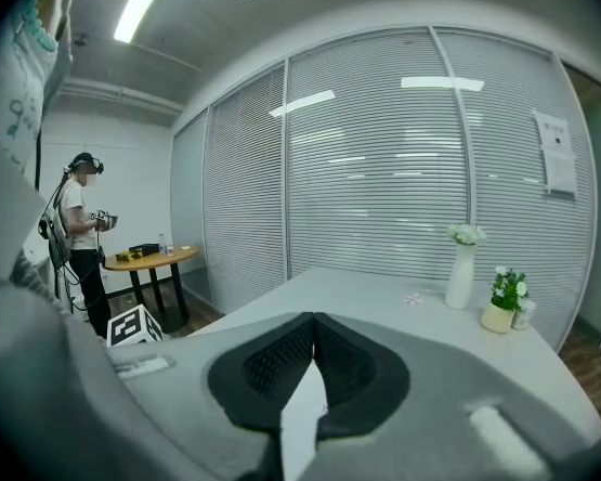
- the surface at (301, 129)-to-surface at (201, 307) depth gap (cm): 92.1
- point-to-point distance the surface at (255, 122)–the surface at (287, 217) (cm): 87.1
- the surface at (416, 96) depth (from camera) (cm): 58.6
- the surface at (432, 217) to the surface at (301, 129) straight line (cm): 97.9
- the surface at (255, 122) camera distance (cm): 115.6
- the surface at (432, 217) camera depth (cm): 68.5
